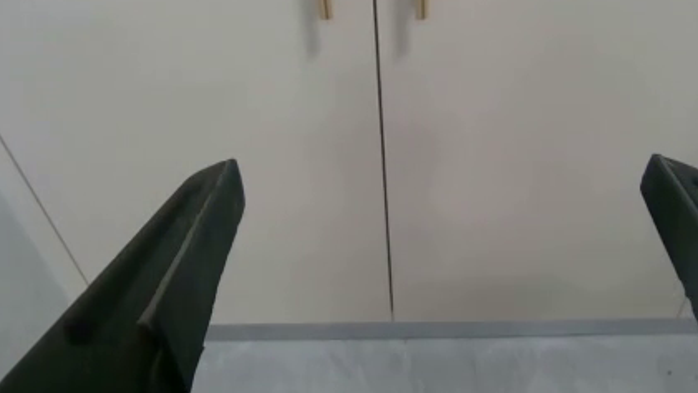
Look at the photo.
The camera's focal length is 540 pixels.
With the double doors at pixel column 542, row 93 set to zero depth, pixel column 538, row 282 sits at 175 millimetres.
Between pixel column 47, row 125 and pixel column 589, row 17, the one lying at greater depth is pixel column 47, row 125.
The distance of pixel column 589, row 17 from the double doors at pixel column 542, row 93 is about 82 millimetres.
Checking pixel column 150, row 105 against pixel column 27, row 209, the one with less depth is pixel column 150, row 105.
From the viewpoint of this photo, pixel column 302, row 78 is 527 millimetres away.
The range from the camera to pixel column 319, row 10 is 481 millimetres.
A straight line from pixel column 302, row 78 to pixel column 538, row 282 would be 405 millimetres long.
